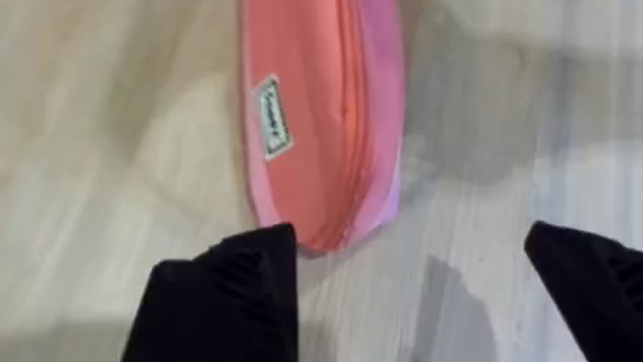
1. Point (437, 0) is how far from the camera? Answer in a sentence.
From where the picture was taken, point (437, 0) is about 14.2 in away.
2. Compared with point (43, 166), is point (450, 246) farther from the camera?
yep
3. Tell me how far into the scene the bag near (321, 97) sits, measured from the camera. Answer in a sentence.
In camera coordinates, the bag near (321, 97) has a depth of 8.7 in.
